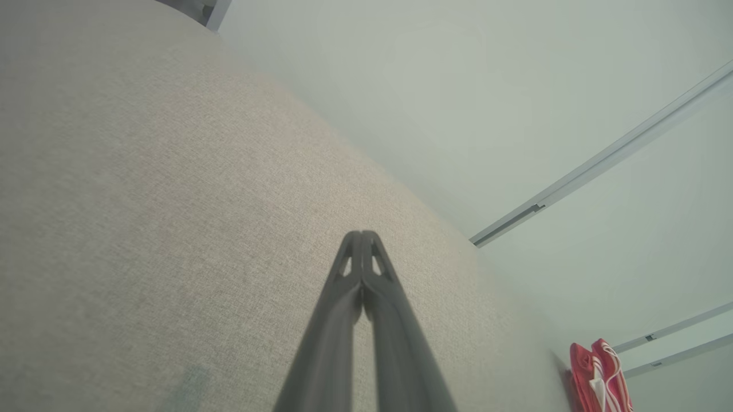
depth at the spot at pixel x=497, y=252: 101 cm
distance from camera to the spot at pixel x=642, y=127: 73 cm
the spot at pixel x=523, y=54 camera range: 66 cm
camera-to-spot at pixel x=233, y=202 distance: 23 cm
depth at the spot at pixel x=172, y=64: 28 cm
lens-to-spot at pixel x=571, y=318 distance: 117 cm
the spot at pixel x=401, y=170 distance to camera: 84 cm
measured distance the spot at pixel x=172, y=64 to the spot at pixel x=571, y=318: 152 cm
